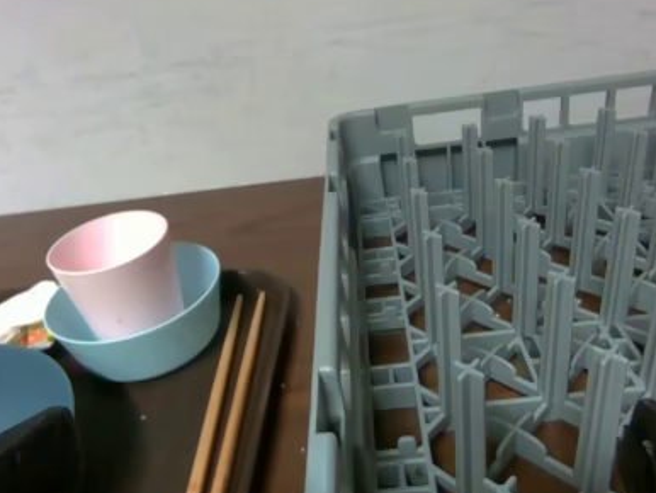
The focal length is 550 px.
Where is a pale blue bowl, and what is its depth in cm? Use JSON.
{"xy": [148, 354], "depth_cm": 34.5}
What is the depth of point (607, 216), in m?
0.444
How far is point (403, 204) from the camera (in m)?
0.468
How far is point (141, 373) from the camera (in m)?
0.357
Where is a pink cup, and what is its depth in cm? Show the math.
Pixel: (130, 272)
Edges: (67, 292), (173, 256)
Apparent size = √((173 − 67)² + (292 − 256)²) = 112 px
Actual size ≈ 6.5 cm
Distance = focal length × actual size / apparent size = 550 × 6.5 / 112 = 31.9 cm
